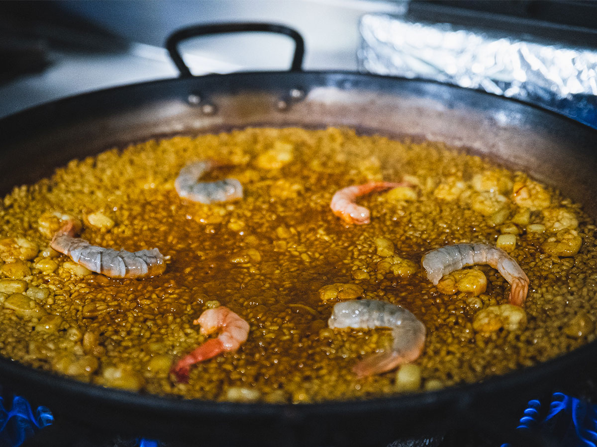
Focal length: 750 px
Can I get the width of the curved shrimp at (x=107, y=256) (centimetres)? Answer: The physical width of the curved shrimp at (x=107, y=256) comes out to 1.8 cm.
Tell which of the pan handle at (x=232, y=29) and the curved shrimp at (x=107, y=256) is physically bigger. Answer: Going by longest dimension, the larger of the curved shrimp at (x=107, y=256) and the pan handle at (x=232, y=29) is the pan handle.
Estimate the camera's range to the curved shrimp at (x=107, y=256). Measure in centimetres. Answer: The scene depth at the curved shrimp at (x=107, y=256) is 52.1 cm.
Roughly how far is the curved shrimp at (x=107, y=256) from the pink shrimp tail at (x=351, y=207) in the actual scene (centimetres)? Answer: The curved shrimp at (x=107, y=256) and the pink shrimp tail at (x=351, y=207) are 18.2 cm apart.
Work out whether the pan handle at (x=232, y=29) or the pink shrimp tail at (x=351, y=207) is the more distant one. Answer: In this photo, of the pan handle at (x=232, y=29) and the pink shrimp tail at (x=351, y=207), the more distant one is the pan handle.
